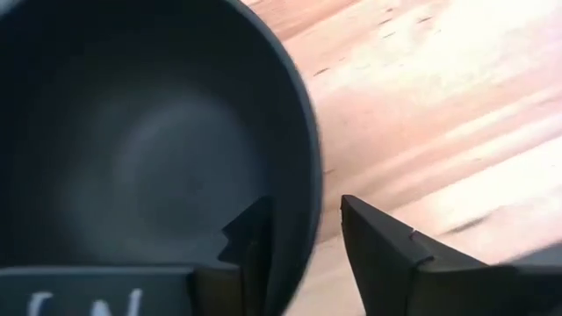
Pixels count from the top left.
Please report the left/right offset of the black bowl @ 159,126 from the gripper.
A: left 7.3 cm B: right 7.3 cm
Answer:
A
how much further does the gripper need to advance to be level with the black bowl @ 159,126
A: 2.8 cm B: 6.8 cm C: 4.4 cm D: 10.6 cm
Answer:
C
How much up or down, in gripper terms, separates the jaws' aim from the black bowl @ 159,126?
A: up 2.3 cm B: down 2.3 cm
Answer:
A
